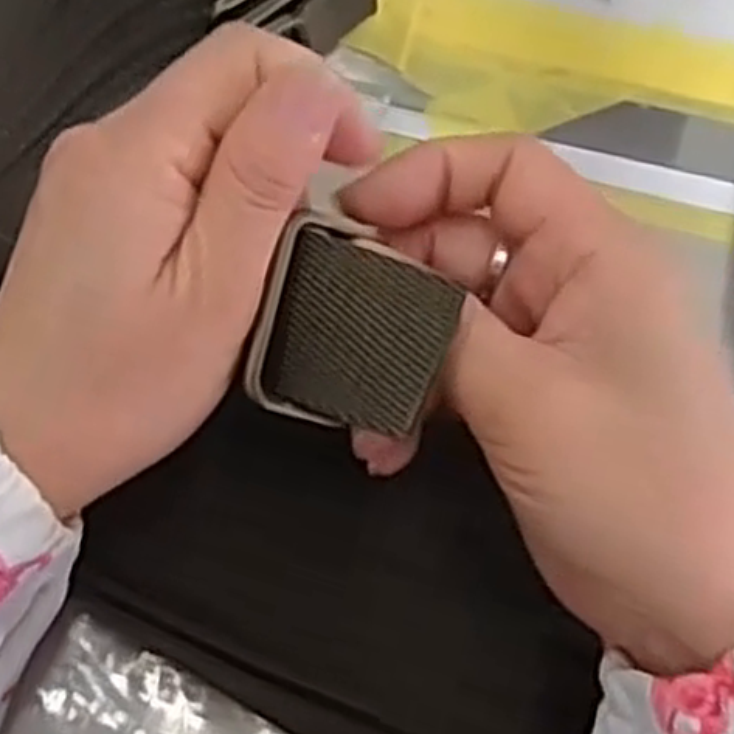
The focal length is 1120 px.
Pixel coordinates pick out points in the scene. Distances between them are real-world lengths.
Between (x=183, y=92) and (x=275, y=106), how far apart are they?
0.062ft

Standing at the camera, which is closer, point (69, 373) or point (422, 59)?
point (69, 373)

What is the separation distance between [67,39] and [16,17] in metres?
0.017

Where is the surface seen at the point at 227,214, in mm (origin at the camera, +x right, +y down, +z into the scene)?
(-28, -30, 222)

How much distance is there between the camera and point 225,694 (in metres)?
0.311

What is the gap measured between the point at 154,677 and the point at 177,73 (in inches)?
6.51

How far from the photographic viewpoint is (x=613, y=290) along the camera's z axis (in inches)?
9.14

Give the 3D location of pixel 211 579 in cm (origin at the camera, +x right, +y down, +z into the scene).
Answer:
(-4.3, 5.7, 31.4)

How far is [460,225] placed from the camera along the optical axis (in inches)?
10.23

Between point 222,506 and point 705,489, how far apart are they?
13.8 cm

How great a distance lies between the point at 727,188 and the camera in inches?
14.76

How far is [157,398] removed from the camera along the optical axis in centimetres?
22.7

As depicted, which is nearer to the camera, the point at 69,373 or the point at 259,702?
the point at 69,373

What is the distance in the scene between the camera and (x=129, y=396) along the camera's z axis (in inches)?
8.78

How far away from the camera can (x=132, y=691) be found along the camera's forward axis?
304 millimetres

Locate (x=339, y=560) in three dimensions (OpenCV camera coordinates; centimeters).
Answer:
(-0.9, 5.2, 31.8)

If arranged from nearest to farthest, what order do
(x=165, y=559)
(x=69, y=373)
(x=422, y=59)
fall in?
1. (x=69, y=373)
2. (x=165, y=559)
3. (x=422, y=59)

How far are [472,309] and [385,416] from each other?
0.037 m

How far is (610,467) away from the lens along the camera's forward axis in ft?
0.736

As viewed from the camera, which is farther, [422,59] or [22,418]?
[422,59]

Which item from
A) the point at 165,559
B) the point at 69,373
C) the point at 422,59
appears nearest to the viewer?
the point at 69,373

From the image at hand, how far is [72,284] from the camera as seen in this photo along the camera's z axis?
218mm

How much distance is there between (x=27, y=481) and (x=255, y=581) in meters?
0.106
